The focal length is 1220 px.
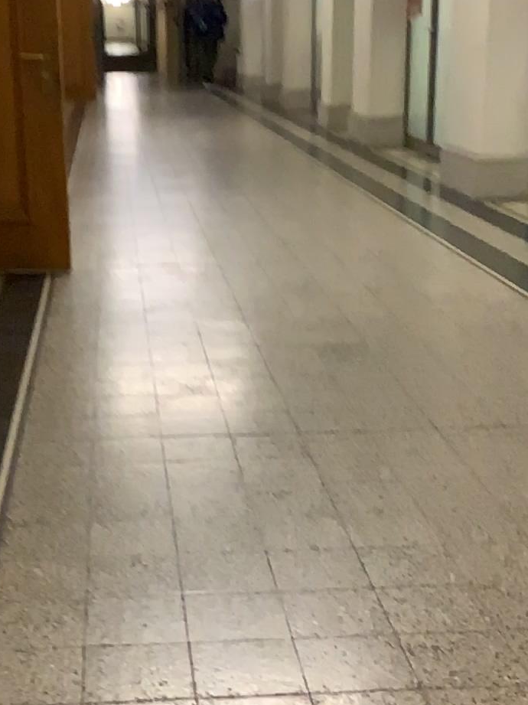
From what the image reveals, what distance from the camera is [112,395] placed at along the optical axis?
3.73 m

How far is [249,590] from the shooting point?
2511 millimetres

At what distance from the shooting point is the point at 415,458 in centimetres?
323

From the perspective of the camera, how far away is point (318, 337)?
4328 millimetres

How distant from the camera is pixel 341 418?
11.6 feet

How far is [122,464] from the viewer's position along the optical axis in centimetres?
319

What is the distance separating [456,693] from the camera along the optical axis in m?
2.13

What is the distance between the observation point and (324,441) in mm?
3351

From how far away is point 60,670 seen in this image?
219cm
